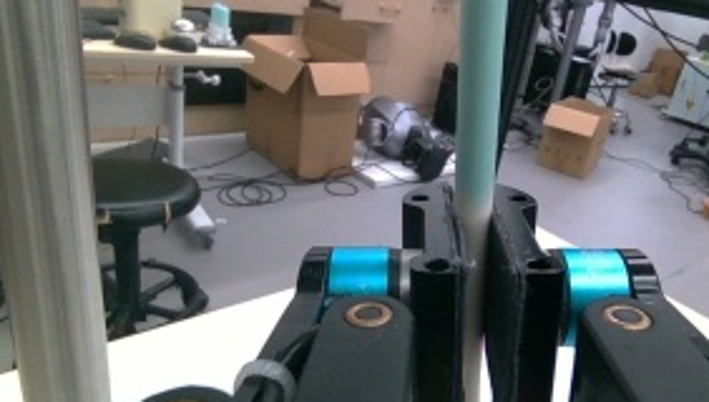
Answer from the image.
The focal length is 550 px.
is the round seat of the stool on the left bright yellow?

no, the stool's seat is black.

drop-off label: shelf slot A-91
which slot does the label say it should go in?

slot A-91

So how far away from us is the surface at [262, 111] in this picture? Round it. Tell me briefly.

Looks like 2.6 m.

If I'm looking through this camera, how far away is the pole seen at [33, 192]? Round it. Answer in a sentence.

The camera is 0.1 m from the pole seen at [33, 192].

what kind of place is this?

it looks like a cluttered lab or workshop with a grey floor.

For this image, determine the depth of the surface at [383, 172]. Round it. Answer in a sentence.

It's 2.6 m away.

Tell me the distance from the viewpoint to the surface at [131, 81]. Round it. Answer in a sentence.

It's about 2.0 m away.

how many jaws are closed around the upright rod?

two jaws

